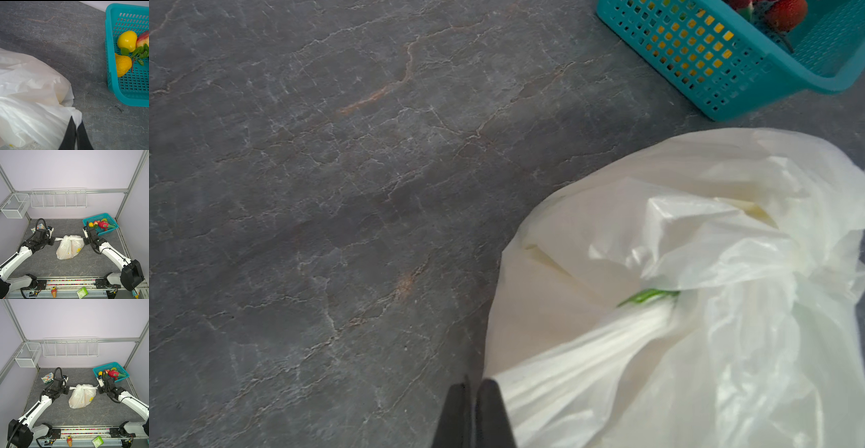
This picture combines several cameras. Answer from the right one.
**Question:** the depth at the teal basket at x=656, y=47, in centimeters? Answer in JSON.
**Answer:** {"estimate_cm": 39.6}

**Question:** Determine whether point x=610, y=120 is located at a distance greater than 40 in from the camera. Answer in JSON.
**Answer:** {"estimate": false}

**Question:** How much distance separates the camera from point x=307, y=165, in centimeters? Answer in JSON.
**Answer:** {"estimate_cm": 28.7}

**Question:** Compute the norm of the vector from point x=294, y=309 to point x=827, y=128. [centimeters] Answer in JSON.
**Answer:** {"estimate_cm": 60.8}

